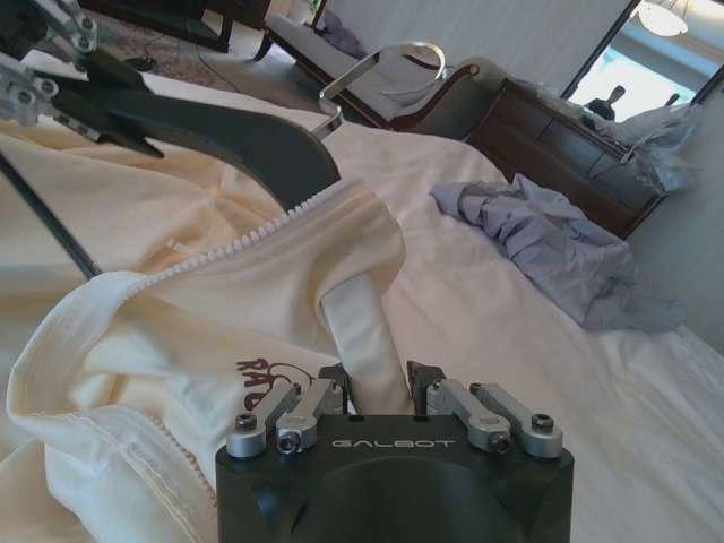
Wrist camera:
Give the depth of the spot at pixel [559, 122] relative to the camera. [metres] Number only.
2.602

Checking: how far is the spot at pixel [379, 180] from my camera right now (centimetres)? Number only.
81.6

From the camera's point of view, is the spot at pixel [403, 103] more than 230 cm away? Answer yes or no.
Yes

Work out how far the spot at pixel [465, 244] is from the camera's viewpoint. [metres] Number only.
0.765

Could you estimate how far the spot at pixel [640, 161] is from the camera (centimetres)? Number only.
238.0

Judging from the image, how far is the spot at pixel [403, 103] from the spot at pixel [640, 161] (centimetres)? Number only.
145.9

